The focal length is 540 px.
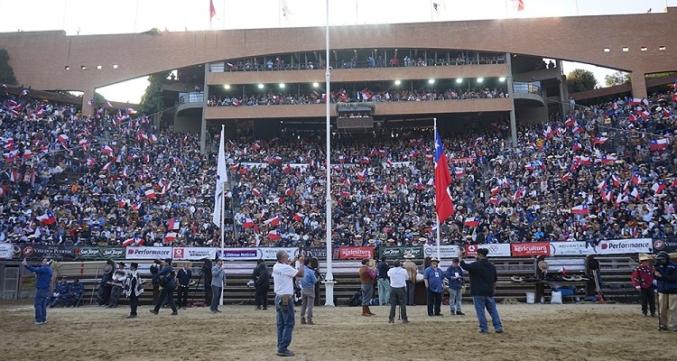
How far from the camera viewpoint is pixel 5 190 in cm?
3247

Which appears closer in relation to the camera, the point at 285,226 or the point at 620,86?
the point at 285,226

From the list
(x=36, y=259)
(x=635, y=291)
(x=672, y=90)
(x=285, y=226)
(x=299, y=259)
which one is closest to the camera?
(x=299, y=259)

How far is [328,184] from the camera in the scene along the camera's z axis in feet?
71.9

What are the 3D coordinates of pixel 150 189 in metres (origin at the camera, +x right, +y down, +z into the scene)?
(-11.90, 0.60, 33.91)

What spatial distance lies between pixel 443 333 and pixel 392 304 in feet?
8.25

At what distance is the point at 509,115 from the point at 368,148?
12217mm

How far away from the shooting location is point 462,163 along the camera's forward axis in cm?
3850

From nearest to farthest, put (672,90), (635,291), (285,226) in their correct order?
(635,291), (285,226), (672,90)

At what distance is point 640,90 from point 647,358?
135ft

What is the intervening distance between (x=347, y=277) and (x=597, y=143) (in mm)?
21802

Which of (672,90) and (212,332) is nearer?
(212,332)

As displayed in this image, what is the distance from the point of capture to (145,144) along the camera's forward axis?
41094 millimetres

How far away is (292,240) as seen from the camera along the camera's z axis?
99.1 feet

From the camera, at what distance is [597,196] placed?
30.2 m

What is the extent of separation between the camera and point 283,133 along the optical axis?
1907 inches

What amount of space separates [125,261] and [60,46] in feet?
107

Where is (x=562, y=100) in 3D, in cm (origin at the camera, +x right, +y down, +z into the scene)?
(1962, -699, 4691)

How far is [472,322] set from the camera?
46.5 ft

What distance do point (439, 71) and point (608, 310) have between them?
3102 cm

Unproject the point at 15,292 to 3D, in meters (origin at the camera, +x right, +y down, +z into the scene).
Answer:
(-14.74, 5.13, 24.50)

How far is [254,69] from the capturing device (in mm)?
46438

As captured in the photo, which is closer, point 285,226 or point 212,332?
point 212,332
